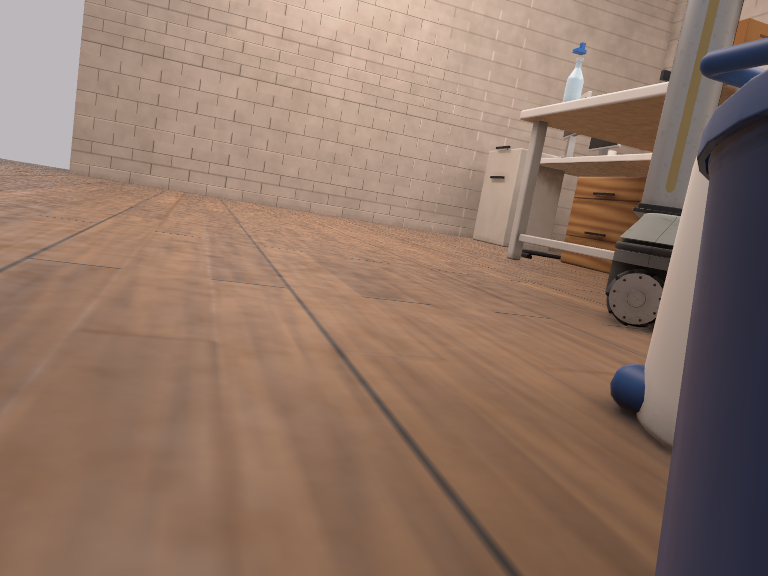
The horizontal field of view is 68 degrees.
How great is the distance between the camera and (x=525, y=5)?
5.227 m

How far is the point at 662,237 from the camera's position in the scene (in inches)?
46.15

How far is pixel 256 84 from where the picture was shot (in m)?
4.664

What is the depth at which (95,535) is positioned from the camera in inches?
9.92

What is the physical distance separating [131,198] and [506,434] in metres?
2.587

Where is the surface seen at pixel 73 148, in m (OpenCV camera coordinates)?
(-2.362, -1.061, 4.358)

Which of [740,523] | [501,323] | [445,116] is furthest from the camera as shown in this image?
[445,116]

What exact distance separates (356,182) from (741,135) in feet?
16.504

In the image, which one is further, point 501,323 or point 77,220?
point 77,220

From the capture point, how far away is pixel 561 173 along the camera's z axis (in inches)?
186.00

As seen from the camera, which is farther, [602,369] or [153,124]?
[153,124]

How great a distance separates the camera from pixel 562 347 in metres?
0.862

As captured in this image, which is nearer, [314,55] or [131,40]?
[131,40]

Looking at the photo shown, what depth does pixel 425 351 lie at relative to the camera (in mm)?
690

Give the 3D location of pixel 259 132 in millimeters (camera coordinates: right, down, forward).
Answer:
(-1030, -1286, 4740)

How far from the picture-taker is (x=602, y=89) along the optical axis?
5625 mm

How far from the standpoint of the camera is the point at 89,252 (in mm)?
982

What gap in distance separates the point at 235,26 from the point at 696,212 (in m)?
4.737

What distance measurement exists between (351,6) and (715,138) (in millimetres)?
5194

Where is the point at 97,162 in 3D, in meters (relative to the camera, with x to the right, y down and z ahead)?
(-2.212, -0.969, 4.424)

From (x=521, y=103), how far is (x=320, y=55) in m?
1.937

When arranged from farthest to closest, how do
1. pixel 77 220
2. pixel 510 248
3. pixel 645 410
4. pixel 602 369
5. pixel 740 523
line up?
pixel 510 248
pixel 77 220
pixel 602 369
pixel 645 410
pixel 740 523

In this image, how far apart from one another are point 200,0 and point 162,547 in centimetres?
496.6
